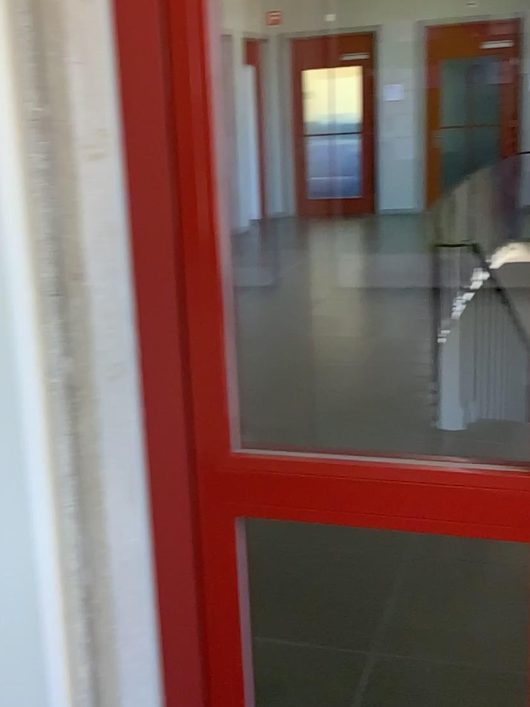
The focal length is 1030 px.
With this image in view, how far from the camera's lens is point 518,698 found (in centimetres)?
276

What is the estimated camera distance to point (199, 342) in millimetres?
1442

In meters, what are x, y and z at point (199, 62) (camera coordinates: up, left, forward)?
(0.37, 0.08, 1.32)

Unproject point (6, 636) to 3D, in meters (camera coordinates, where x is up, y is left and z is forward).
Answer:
(-0.39, 0.35, 1.38)

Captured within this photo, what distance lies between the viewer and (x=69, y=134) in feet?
4.42

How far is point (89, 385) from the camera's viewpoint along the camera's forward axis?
1414mm

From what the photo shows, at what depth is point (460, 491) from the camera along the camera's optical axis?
54.3 inches

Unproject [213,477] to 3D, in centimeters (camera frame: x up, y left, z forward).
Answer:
(-18, 7, 147)

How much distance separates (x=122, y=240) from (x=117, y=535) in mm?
420

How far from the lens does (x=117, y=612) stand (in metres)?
1.49

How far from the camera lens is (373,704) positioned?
2774 millimetres

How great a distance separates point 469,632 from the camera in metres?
3.13

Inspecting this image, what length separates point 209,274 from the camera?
1414 millimetres
